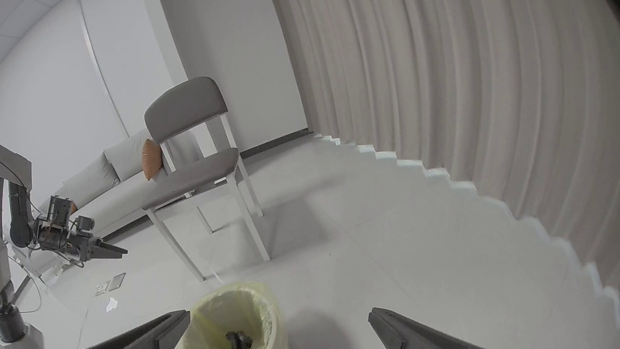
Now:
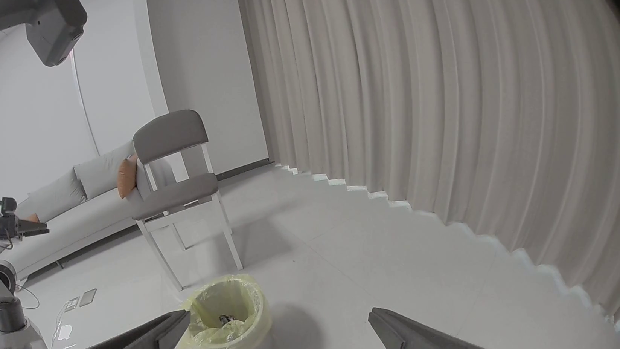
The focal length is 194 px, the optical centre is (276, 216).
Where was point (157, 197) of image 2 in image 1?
[169, 181]
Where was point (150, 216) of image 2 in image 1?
[161, 204]
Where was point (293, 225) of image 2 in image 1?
[332, 208]
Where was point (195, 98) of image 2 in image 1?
[221, 66]
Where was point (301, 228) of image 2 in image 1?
[341, 211]
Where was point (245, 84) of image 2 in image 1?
[276, 47]
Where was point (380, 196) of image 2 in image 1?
[439, 173]
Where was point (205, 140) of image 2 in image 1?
[224, 110]
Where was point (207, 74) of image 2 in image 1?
[233, 41]
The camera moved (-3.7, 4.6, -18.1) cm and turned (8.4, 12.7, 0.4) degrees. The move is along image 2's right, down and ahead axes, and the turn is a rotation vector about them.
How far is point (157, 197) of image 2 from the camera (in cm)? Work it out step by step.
Same point in image 1: (169, 181)
Lens distortion: too large to triangulate
Estimated depth ≈ 80.9 cm
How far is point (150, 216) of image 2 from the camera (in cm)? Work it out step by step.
Same point in image 1: (161, 204)
Lens distortion: too large to triangulate
Estimated depth ≈ 68.5 cm
